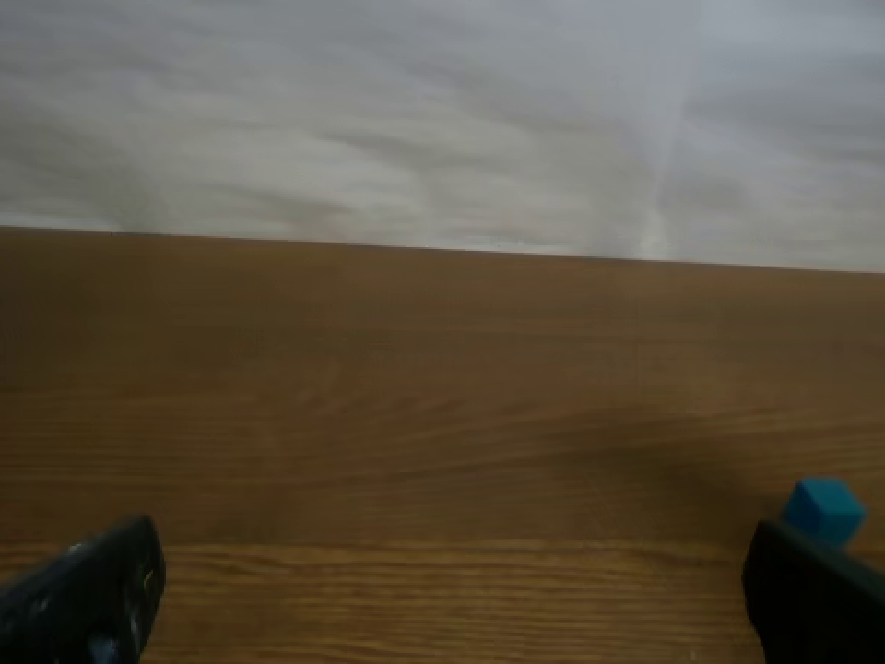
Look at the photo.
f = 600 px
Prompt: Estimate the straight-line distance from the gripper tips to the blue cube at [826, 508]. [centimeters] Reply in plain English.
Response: The gap from the gripper tips to the blue cube at [826, 508] is around 31.0 centimeters.

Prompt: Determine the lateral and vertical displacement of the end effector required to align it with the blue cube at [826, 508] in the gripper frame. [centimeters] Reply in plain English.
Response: To line the gripper up with the blue cube at [826, 508] in its own frame, it should move 19.2 centimeters right and 15.5 centimeters down.

